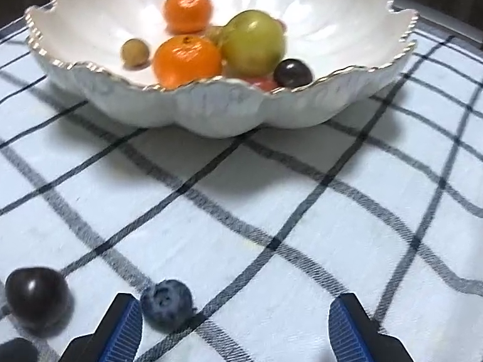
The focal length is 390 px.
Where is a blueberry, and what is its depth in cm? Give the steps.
Position in the image: (165, 302)
Endpoints: (160, 282), (175, 329)
Size in pixels = √((175 - 160)² + (329 - 282)²) = 49 px
True size ≈ 2.0 cm
Depth = focal length × true size / size in pixels = 390 × 2.0 / 49 = 15.9 cm
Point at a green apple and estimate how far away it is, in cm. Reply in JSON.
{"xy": [252, 36], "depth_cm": 24.1}
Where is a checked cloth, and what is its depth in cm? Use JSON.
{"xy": [443, 201], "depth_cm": 19.9}
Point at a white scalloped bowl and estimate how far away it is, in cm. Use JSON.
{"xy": [342, 28], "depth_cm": 30.3}
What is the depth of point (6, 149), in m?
0.23
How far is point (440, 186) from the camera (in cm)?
20.7
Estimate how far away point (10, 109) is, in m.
0.26
